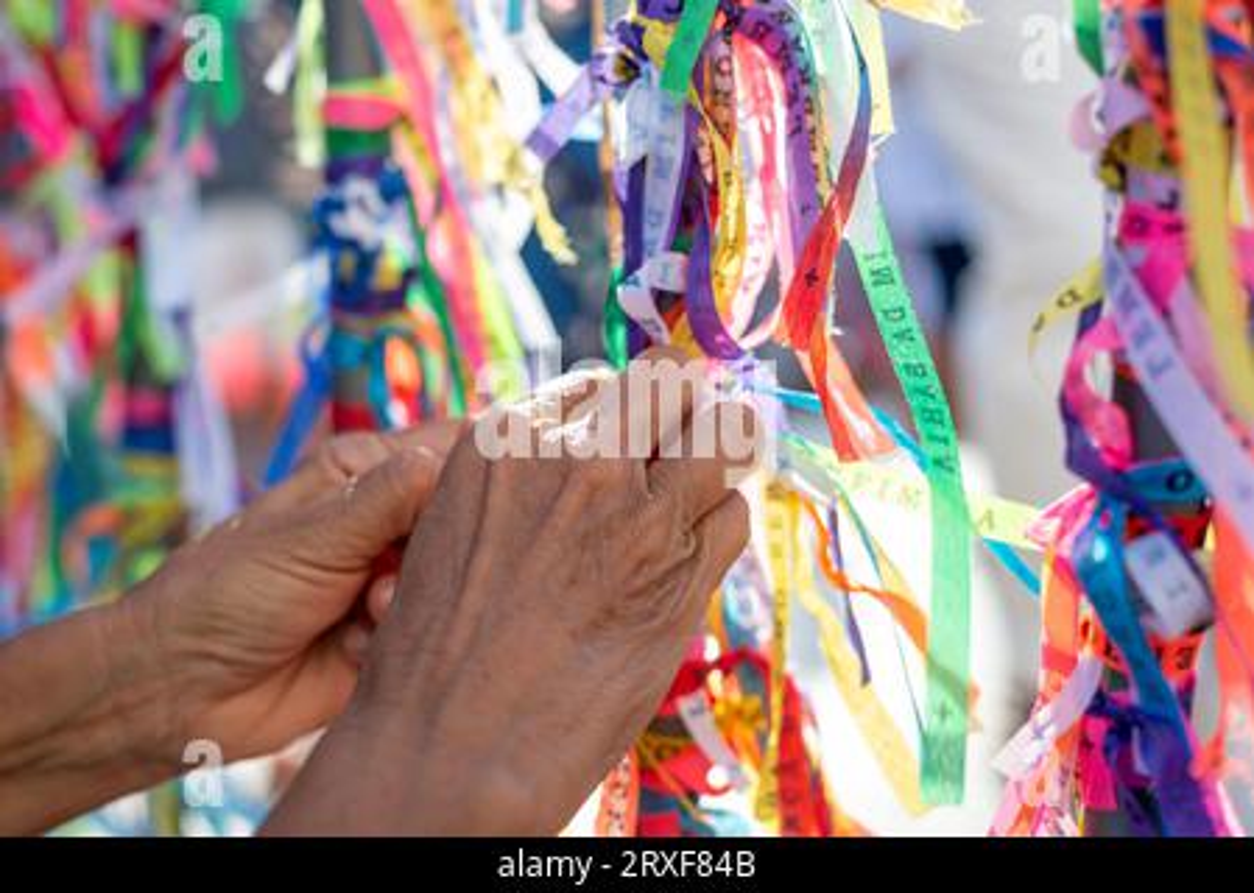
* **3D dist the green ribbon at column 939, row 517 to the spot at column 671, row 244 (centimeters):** 13
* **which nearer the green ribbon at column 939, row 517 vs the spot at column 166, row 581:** green ribbon at column 939, row 517
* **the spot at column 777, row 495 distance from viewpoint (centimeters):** 86
